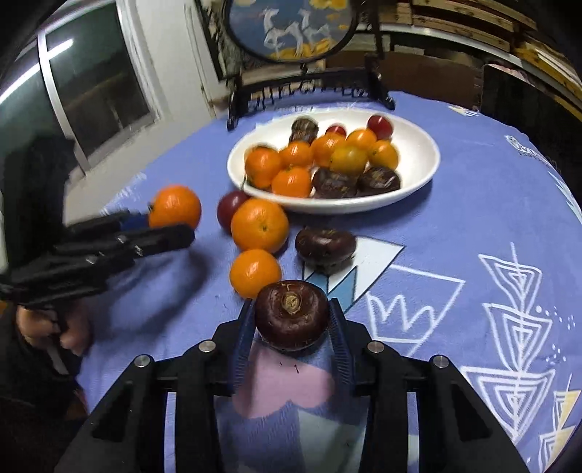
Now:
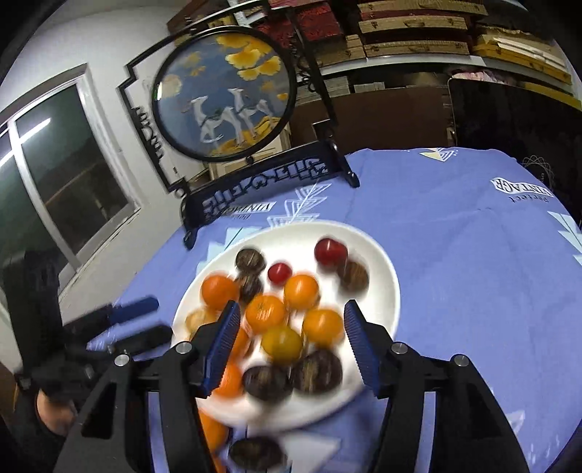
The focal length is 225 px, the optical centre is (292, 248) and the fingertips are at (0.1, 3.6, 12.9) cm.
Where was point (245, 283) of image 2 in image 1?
[304, 134]
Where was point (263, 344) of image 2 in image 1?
[331, 159]
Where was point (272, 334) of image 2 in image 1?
[341, 151]
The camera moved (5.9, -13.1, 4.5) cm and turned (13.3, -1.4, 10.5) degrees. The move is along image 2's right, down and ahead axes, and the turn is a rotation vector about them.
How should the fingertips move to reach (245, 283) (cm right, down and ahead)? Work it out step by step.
Match in image 1: (304, 134)
Lens distortion: too large to triangulate
Depth ≈ 26.7 cm
Right of the camera ≈ -5.8 cm
Down from the camera ≈ 4.3 cm
Offset = (right, down, depth) − fingertips = (-5.8, 4.3, 26.7) − (0.1, 3.6, 12.9) = (-5.9, 0.7, 13.8) cm
Between the fingers? no
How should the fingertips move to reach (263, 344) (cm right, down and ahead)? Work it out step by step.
Match in image 1: (331, 159)
Lens distortion: too large to triangulate
Depth ≈ 18.4 cm
Right of the camera ≈ -2.6 cm
Down from the camera ≈ 8.5 cm
Offset = (right, down, depth) − fingertips = (-2.6, 8.5, 18.4) − (0.1, 3.6, 12.9) = (-2.7, 4.9, 5.5) cm
Between the fingers? no
